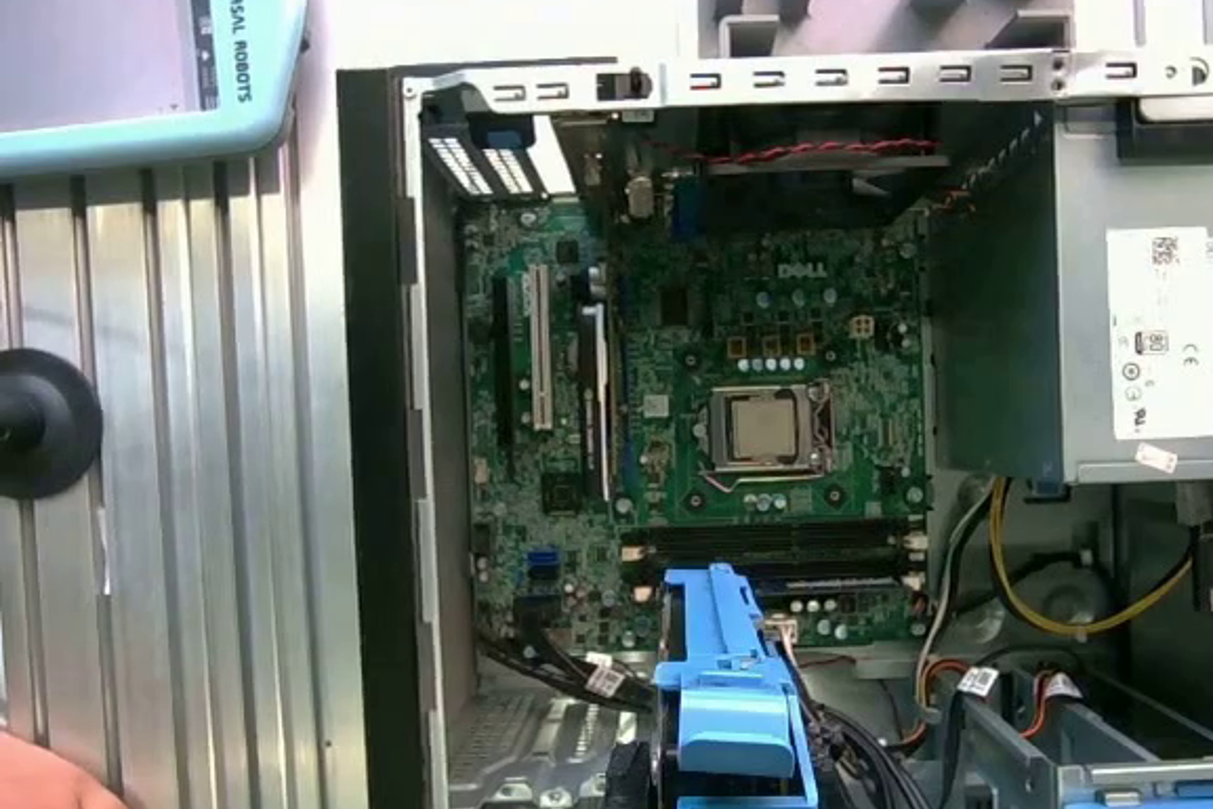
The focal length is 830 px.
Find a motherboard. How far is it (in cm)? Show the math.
Position in the image: (688, 400)
Edge pixels: (471, 429), (923, 417)
Size in the image = √((923 − 471)² + (429 − 417)²) = 452 px
True size ≈ 24.2 cm
Distance = focal length × true size / size in the image = 830 × 24.2 / 452 = 44.4 cm
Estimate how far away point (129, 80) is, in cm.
42.5
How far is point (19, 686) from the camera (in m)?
0.461
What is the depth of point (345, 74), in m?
0.286
